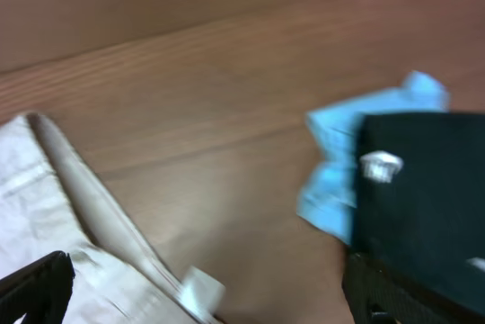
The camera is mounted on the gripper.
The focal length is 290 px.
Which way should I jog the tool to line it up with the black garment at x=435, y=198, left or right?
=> Going by the photo, right.
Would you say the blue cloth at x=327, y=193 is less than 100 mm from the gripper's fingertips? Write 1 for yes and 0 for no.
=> 0
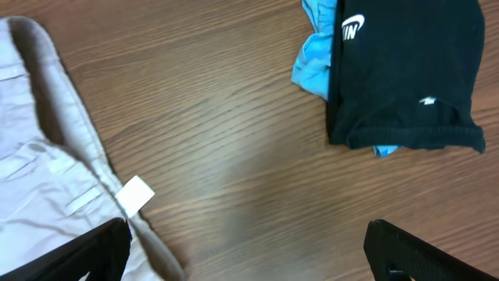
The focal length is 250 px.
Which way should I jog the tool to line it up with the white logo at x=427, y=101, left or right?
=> Going by the photo, right.
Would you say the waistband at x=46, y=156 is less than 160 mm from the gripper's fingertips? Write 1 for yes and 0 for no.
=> 0
